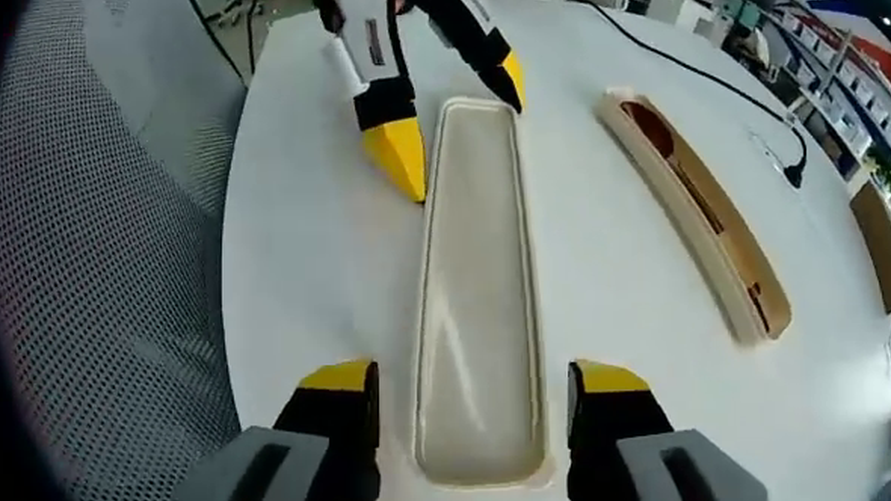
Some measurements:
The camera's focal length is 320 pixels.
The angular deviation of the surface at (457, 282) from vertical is 90 degrees.
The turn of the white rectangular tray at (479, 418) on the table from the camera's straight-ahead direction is 1 degree.
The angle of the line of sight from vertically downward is 30 degrees.
